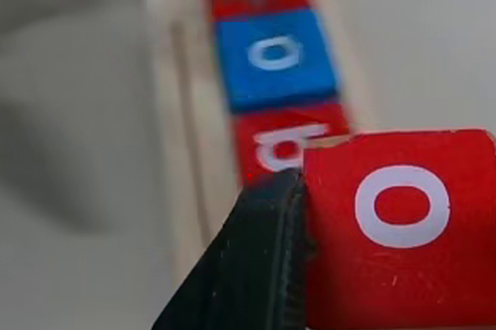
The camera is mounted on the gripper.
Suppose you stand behind the camera facing the same way. Which shoulder, right or left, is the red block seen at <414, 261> farther from? -> left
Consider two statements: the blue block seen at <274, 52> is to the right of the red block seen at <414, 261>, and the blue block seen at <274, 52> is to the left of the red block seen at <414, 261>. Which statement fails, the second claim or the first claim? -> the first claim
If the robot collected items in top-down order as shown in the photo, which of the red block seen at <414, 261> or the blue block seen at <274, 52> would be collected later? -> the red block
